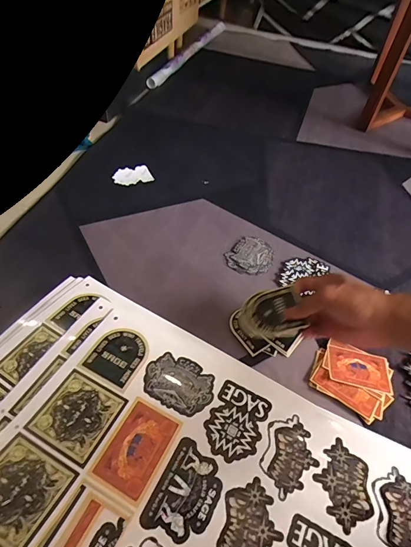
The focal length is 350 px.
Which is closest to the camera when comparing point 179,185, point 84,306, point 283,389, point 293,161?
point 283,389

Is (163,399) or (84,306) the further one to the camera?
(84,306)

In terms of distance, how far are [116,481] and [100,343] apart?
0.14 meters

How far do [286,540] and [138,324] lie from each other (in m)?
0.26

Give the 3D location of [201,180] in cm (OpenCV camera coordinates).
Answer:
(-0.9, -18.4, 69.2)

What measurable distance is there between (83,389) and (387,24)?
1.42 metres

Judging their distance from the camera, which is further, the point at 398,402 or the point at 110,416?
the point at 398,402

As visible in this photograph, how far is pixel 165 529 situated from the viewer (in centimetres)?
30.6

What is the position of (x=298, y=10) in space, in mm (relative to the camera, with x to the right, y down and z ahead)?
(339, -964, 1276)

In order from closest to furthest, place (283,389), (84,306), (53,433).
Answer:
(53,433)
(283,389)
(84,306)

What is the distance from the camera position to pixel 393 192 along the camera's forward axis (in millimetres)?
723

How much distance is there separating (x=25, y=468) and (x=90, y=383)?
0.09m

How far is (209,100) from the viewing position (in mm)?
945

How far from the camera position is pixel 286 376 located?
448mm

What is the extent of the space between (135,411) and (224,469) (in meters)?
0.11

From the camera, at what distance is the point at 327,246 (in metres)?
0.60

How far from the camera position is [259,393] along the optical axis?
1.281ft

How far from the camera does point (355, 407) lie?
420 millimetres

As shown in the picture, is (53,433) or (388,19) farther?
(388,19)

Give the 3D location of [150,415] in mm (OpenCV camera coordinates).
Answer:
(-57, 148, 363)

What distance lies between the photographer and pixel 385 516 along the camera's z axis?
0.32 m

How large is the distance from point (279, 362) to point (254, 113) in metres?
0.70
